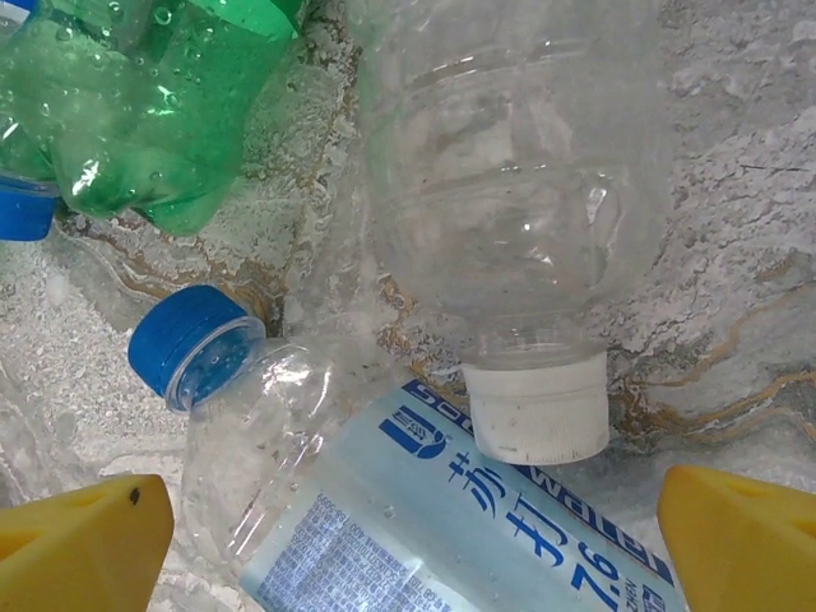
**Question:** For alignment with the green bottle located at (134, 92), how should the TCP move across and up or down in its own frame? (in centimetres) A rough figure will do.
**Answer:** The gripper should go 7 cm to the left and 7 cm up.

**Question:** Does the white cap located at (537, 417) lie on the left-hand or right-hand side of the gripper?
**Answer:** I'd say right.

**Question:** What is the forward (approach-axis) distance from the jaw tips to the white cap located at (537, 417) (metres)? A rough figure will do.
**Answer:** 0.01 m from the fingertips.

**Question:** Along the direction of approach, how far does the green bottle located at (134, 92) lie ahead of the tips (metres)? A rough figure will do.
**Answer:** About 0.06 m along the axis.

